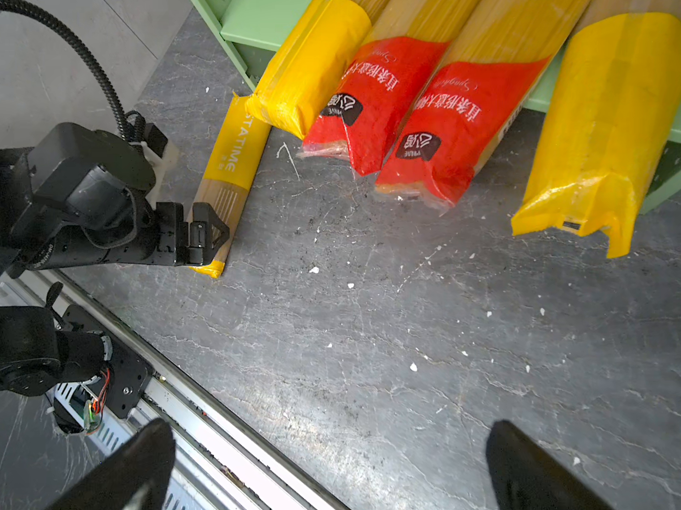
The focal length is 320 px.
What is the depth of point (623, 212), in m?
0.201
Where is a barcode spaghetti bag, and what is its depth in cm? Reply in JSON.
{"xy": [512, 36], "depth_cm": 24.6}
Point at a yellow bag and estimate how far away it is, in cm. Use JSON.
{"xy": [630, 53], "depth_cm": 21.5}
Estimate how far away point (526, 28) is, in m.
0.244
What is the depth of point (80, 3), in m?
0.543
